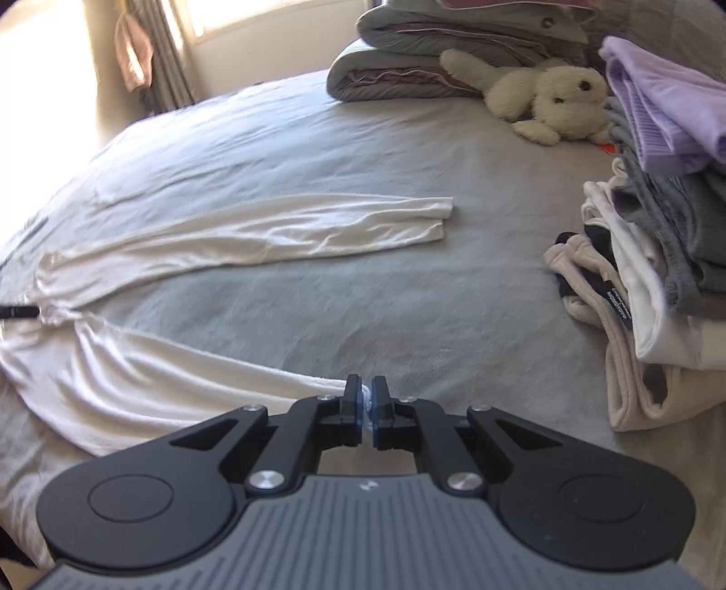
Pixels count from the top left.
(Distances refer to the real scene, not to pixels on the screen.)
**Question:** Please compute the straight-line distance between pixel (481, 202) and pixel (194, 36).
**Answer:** approx. 2887 millimeters

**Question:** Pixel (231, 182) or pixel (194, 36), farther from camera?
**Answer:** pixel (194, 36)

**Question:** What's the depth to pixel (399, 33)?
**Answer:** approx. 538 millimeters

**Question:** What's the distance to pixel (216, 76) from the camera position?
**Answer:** approx. 2055 millimeters

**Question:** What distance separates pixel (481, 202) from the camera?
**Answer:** approx. 321 millimeters

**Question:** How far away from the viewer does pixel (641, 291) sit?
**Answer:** approx. 144 millimeters

